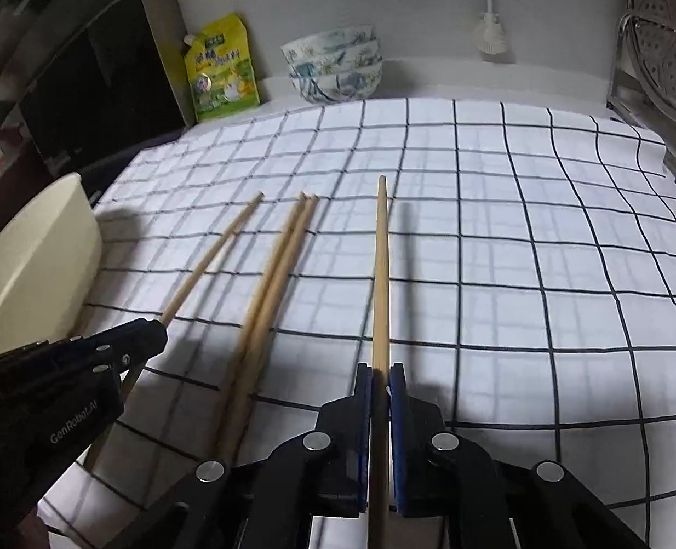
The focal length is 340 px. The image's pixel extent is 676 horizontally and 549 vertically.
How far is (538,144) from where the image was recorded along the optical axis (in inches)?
9.98

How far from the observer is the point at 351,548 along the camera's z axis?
0.097 m

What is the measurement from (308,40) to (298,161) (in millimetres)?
148

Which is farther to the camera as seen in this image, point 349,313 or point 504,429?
point 349,313

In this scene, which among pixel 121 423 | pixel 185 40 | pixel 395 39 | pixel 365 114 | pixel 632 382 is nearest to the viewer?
pixel 632 382

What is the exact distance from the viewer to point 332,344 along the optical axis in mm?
165

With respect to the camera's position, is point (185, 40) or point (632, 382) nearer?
point (632, 382)

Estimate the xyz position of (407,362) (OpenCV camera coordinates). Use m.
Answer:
(0.032, 0.041, 0.150)

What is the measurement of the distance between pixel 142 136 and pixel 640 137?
74.1 centimetres

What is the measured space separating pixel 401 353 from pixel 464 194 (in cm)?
13.4

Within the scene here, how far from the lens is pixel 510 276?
169 millimetres

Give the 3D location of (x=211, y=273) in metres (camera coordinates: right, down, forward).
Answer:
(-0.088, -0.002, 0.222)

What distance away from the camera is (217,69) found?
1.500 ft

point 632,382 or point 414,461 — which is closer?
point 414,461

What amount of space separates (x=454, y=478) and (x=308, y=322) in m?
0.124

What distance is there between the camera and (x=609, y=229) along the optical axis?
174 millimetres

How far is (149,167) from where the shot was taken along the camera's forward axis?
0.406m

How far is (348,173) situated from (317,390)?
0.186m

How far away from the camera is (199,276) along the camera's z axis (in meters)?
0.215

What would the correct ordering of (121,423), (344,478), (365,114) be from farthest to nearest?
(365,114)
(121,423)
(344,478)

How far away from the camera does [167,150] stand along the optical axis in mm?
422

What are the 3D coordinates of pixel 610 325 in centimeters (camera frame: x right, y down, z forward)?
(14.1, 2.4, 13.2)

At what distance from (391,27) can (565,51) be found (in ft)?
0.813
